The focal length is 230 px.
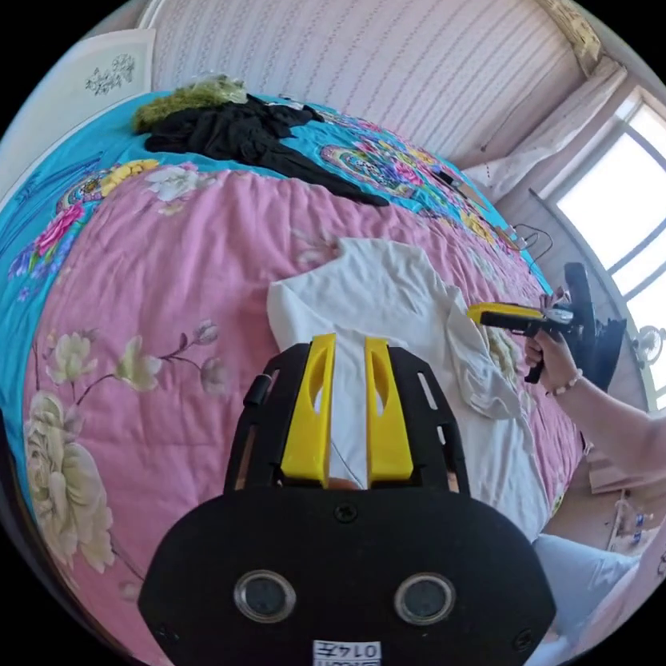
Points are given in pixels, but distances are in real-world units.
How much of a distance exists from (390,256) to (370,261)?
0.04 m

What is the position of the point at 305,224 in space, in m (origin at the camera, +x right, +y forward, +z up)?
(-0.048, 0.354, 0.182)

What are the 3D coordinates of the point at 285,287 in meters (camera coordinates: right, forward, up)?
(-0.056, 0.257, 0.053)

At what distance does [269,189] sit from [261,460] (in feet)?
1.50

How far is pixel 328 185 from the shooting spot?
456 mm

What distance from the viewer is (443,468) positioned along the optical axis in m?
0.06

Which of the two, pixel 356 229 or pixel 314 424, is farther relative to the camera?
pixel 356 229

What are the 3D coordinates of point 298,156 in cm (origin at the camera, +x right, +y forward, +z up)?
(-10.2, 49.1, 46.7)

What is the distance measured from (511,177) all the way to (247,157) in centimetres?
215.9

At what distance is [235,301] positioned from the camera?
9.80 inches

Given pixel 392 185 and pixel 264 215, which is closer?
pixel 264 215

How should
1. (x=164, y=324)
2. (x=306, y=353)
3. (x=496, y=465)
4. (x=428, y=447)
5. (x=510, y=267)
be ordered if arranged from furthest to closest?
(x=510, y=267) > (x=496, y=465) > (x=164, y=324) > (x=306, y=353) > (x=428, y=447)

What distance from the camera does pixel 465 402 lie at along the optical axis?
31.0 cm

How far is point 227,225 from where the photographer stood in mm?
293

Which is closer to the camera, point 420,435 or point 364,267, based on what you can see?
point 420,435

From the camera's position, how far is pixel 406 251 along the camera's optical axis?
0.38m

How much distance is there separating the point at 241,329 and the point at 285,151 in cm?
53.3

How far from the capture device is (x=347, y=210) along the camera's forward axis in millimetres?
423

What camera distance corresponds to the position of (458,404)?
30.2cm

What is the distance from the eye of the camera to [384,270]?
1.206 feet

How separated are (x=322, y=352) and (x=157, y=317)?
21.4cm

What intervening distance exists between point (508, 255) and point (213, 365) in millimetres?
1205

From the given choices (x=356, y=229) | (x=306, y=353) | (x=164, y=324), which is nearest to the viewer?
(x=306, y=353)
